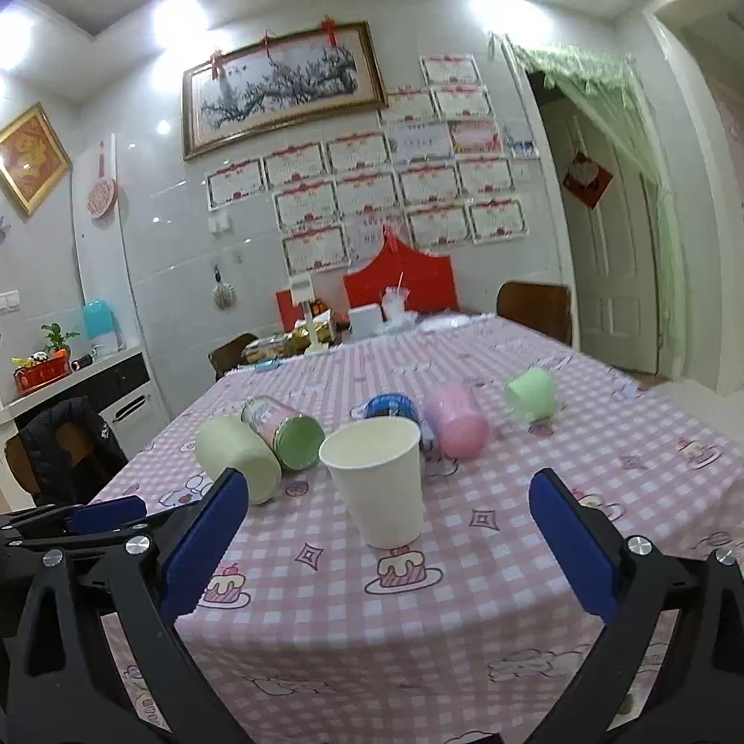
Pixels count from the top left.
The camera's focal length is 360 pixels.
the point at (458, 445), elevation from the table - 2.0 centimeters.
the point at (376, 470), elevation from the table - 8.2 centimeters.
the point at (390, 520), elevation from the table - 3.2 centimeters.
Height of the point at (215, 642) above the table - 0.0 centimeters.
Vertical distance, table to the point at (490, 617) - 0.0 centimeters.
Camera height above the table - 20.3 centimeters.
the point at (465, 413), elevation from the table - 5.1 centimeters.
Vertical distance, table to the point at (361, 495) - 6.1 centimeters.
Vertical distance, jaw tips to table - 13.1 centimeters.
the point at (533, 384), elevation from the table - 4.9 centimeters.
